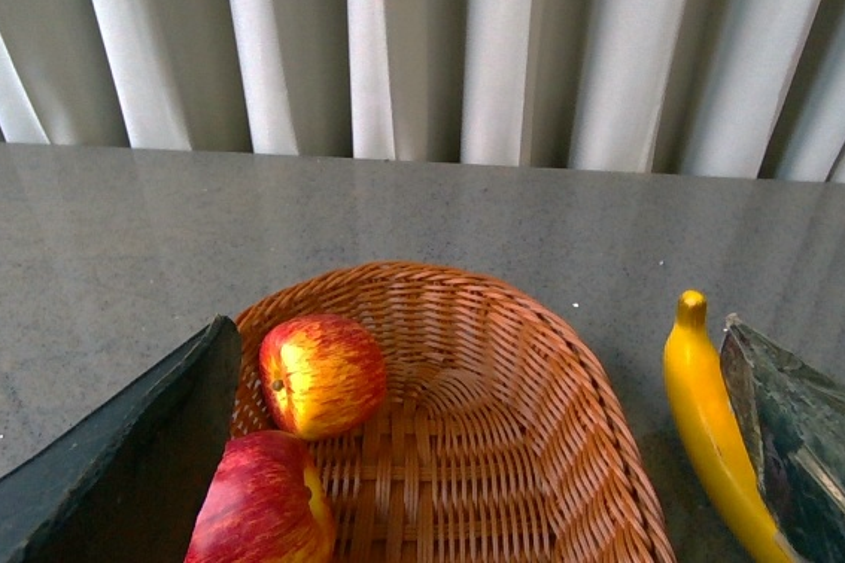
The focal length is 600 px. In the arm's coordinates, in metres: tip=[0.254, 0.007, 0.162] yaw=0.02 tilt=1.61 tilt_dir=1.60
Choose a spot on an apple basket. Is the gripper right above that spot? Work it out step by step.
Apple basket: at (497, 455)
Spot straight below the gripper: below the image
Gap right in the image: about 0.041 m
Gap up in the image: about 0.154 m
Image right, in the arm's axes = (cos(yaw), sin(yaw)) = (cos(0.02), sin(0.02)) = (1.000, 0.020)
Image up, in the arm's axes = (-sin(yaw), cos(yaw)) = (-0.020, 1.000)
Move = gap right * image right + gap up * image up = 0.041 * (1.000, 0.020) + 0.154 * (-0.020, 1.000) = (0.038, 0.155) m
Goal = tip + move = (0.254, 0.007) + (0.038, 0.155) = (0.292, 0.162) m
Distance to move = sqrt(0.038^2 + 0.155^2) = 0.160 m
Lined up (within 0.02 m)? 0.160 >= 0.02, so no
